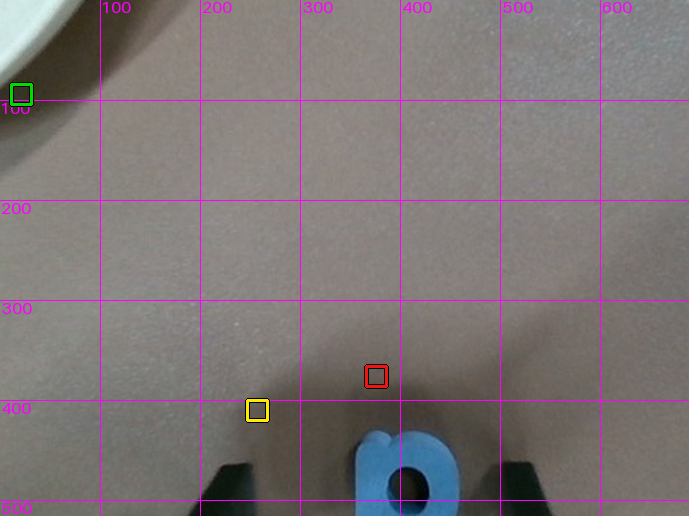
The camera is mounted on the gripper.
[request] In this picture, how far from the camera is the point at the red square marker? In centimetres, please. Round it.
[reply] 16 centimeters
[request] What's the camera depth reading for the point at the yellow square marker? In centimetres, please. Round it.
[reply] 16 centimeters
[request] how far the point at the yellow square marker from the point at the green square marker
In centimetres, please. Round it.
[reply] 9 centimeters
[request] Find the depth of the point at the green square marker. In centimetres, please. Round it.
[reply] 17 centimeters
